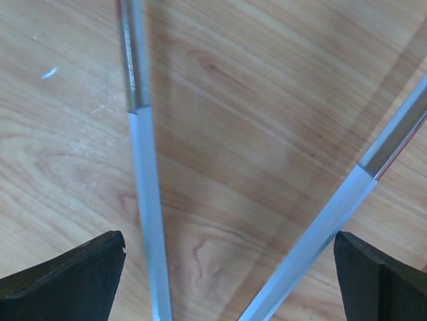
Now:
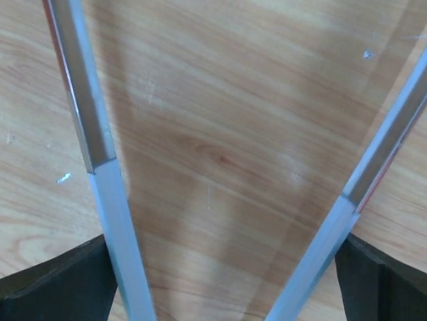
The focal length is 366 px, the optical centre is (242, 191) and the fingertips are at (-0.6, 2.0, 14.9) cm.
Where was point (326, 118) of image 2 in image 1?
[316, 33]
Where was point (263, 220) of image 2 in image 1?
[245, 132]
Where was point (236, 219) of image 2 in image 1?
[216, 128]
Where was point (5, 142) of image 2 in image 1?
out of view
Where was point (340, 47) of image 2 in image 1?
out of view
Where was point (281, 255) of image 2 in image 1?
[265, 173]
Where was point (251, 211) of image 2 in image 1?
[230, 120]
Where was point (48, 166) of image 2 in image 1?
[33, 59]
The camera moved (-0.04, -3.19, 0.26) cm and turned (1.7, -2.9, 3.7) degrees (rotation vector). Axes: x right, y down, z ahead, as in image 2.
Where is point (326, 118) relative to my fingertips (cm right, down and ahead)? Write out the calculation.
In image 1: (316, 33)
Lens distortion: small
Without the rotation = (316, 33) rotated by (-1.7, 2.9, -3.7) degrees = (324, 39)
Disparity in y = 39 − 118 = -79 px
Pixels from centre = 39 − 191 = -152 px
Depth = (focal length × move down − pixels from centre × move ahead) / disparity = (366 × (-3.19) − (-152) × 0.26) / (-79) = (-1167.54 − (-39.52)) / (-79) = -1128.02 / (-79) = 14.3 cm
Right of the camera = (x − centre x) × depth / focal length = (326 − 242) × 14.3 / 366 = 3.3 cm
Down from the camera = (y − centre y) × depth / focal length = (118 − 191) × 14.3 / 366 = -2.9 cm
From the fingertips = (right, down, depth) − fingertips = (3.3, -2.9, 14.3) − (-0.6, 2.0, 14.9) = (3.9, -4.9, -0.6) cm
Would closing now pinch that exact spot? no
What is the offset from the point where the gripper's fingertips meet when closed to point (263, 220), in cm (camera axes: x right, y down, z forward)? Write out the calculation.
In image 1: (245, 132)
Lens distortion: small
Without the rotation = (245, 132) rotated by (-1.7, 2.9, -3.7) degrees = (260, 142)
Disparity in y = 142 − 220 = -78 px
Pixels from centre = 142 − 191 = -49 px
Depth = (focal length × move down − pixels from centre × move ahead) / disparity = (366 × (-3.19) − (-49) × 0.26) / (-78) = (-1167.54 − (-12.74)) / (-78) = -1154.8 / (-78) = 14.8 cm
Right of the camera = (x − centre x) × depth / focal length = (263 − 242) × 14.8 / 366 = 0.8 cm
Down from the camera = (y − centre y) × depth / focal length = (220 − 191) × 14.8 / 366 = 1.2 cm
From the fingertips = (right, down, depth) − fingertips = (0.8, 1.2, 14.8) − (-0.6, 2.0, 14.9) = (1.4, -0.8, -0.1) cm
Would closing now pinch that exact spot? maybe
